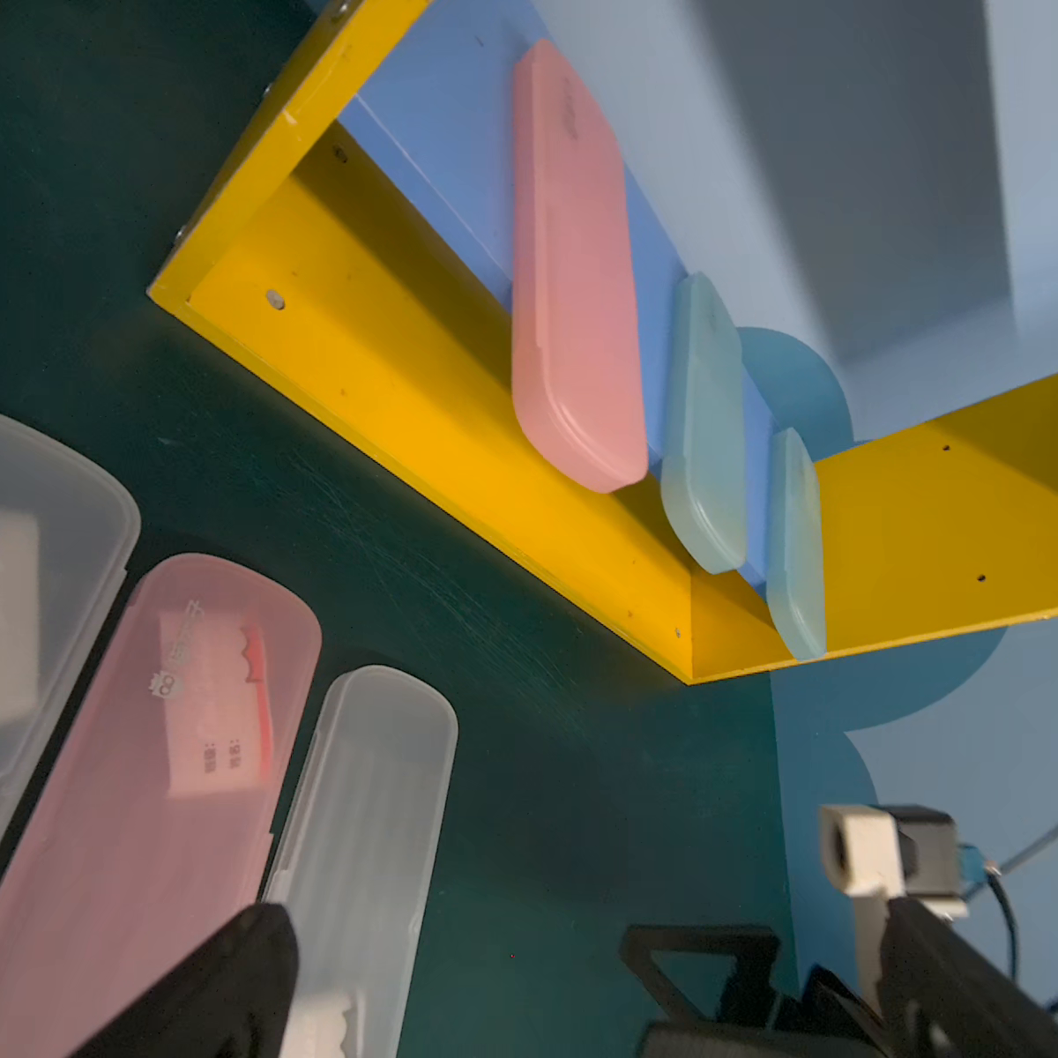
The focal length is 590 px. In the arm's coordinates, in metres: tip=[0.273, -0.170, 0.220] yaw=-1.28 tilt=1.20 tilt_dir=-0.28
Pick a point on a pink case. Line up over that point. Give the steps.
Pink case: at (144, 850)
Spot straight below the gripper: (116, 891)
Error right in the image ≈ 0.006 m
Error up in the image ≈ 0.012 m
Image right, in the arm's axes = (cos(yaw), sin(yaw)) = (cos(-1.28), sin(-1.28)) = (0.287, -0.958)
Image up, in the arm's axes = (-sin(yaw), cos(yaw)) = (0.958, 0.287)
Move = error right · image right + error up · image up = 0.006 · (0.287, -0.958) + 0.012 · (0.958, 0.287) = (0.013, -0.002) m
Target = tip + move = (0.273, -0.170) + (0.013, -0.002) = (0.286, -0.172) m
Length of the move = √(0.013² + (-0.002)²) = 0.013 m
Lined up to begin with (within 0.02 m)? 0.013 < 0.02, so yes
